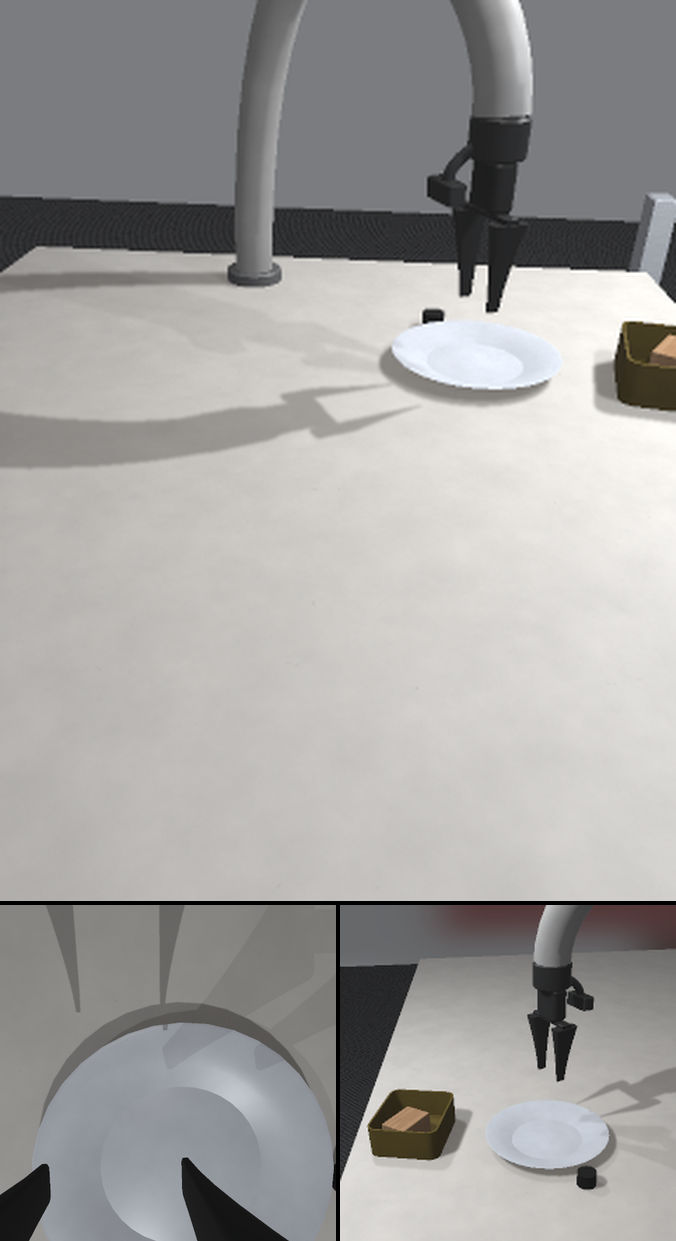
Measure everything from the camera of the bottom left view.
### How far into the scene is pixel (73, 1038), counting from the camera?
21.5 centimeters

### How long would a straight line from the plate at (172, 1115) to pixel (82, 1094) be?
7.0 centimeters

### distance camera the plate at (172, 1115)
22.4 centimeters

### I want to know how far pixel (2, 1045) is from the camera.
20.9 centimeters

